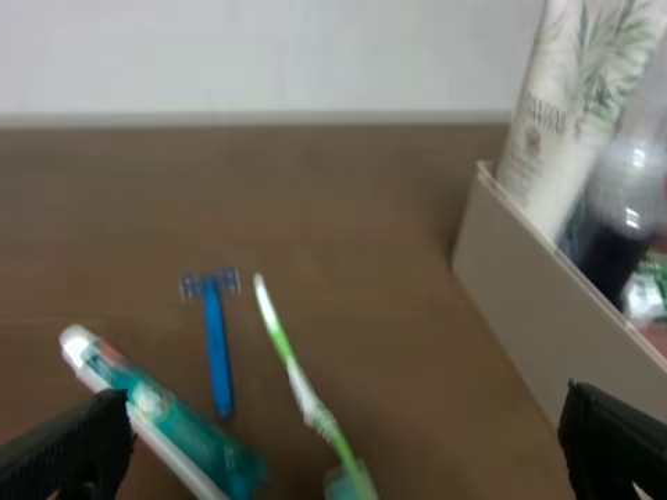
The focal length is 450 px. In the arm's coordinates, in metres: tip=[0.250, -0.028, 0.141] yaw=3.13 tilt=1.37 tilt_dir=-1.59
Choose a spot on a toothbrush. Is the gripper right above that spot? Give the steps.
Toothbrush: pixel (320, 418)
Going straight down, the gripper lands: below the image
Gap right in the image ≈ 0.000 m
Gap up in the image ≈ 0.084 m
Image right, in the arm's axes = (cos(yaw), sin(yaw)) = (cos(3.13), sin(3.13)) = (-1.000, 0.012)
Image up, in the arm's axes = (-sin(yaw), cos(yaw)) = (-0.012, -1.000)
Move = gap right * image right + gap up * image up = 0.000 * (-1.000, 0.012) + 0.084 * (-0.012, -1.000) = (-0.001, -0.084) m
Target = tip + move = (0.250, -0.028) + (-0.001, -0.084) = (0.249, -0.112) m
Length of the move = sqrt((-0.001)^2 + (-0.084)^2) = 0.084 m
Lined up (within 0.02 m)? 0.084 >= 0.02, so no
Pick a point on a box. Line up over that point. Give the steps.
Box: pixel (566, 335)
Going straight down, the gripper lands: below the image
Gap right in the image ≈ 0.128 m
Gap up in the image ≈ 0.107 m
Image right, in the arm's axes = (cos(yaw), sin(yaw)) = (cos(3.13), sin(3.13)) = (-1.000, 0.012)
Image up, in the arm's axes = (-sin(yaw), cos(yaw)) = (-0.012, -1.000)
Move = gap right * image right + gap up * image up = 0.128 * (-1.000, 0.012) + 0.107 * (-0.012, -1.000) = (-0.129, -0.105) m
Target = tip + move = (0.250, -0.028) + (-0.129, -0.105) = (0.121, -0.133) m
Length of the move = sqrt((-0.129)^2 + (-0.105)^2) = 0.166 m
Lined up before the move (within 0.02 m)? 0.166 >= 0.02, so no
